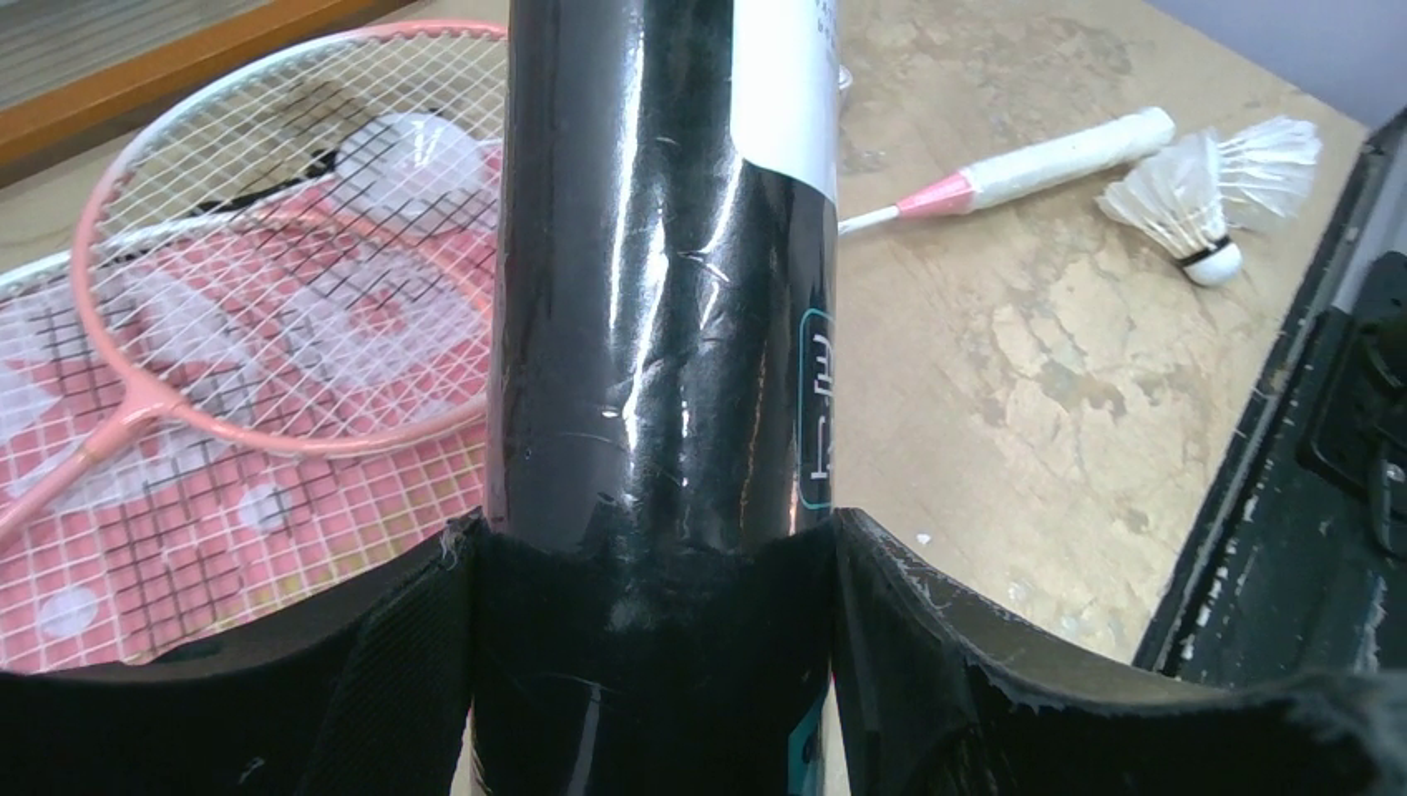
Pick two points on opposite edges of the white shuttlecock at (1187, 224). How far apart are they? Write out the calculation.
Actual size ≈ 8.3 cm
Endpoints: (1148, 157), (1221, 282)
Size in the image = √((1221 − 1148)² + (282 − 157)²) = 145 px
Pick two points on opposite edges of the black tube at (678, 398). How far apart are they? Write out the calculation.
Actual size ≈ 5.7 cm
Endpoints: (492, 396), (829, 401)
Size in the image = √((829 − 492)² + (401 − 396)²) = 337 px
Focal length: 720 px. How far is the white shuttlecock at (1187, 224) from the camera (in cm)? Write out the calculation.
Distance from the camera = focal length × actual size ÷ size in the image = 720 × 8.3 ÷ 145 = 41.2 cm
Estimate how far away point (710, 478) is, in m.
0.11
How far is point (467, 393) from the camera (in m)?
0.29
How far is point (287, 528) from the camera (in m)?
0.25
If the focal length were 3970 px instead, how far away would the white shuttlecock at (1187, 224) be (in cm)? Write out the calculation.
Distance from the camera = focal length × actual size ÷ size in the image = 3970 × 8.3 ÷ 145 = 227.2 cm
